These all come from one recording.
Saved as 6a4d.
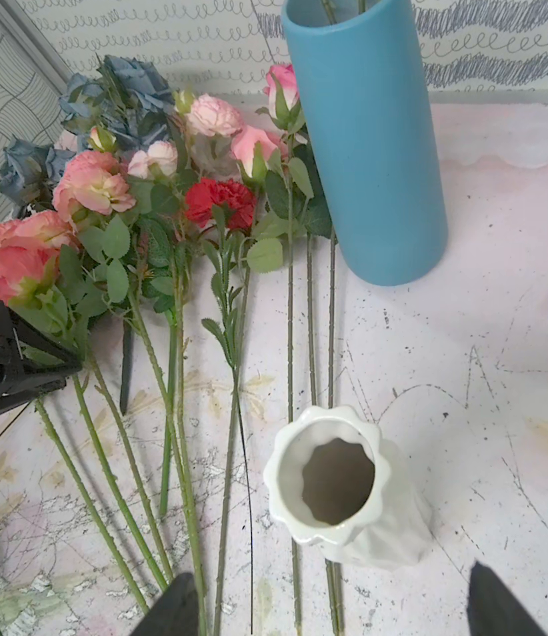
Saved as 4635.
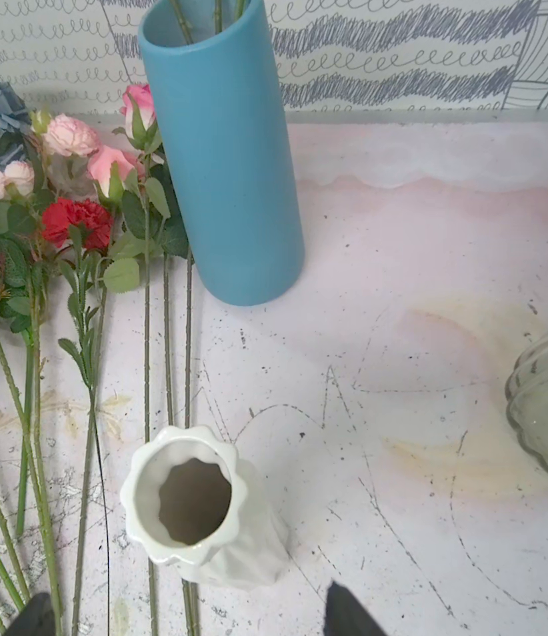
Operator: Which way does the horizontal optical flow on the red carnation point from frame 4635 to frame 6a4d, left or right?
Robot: right
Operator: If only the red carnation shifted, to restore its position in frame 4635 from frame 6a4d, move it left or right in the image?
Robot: left
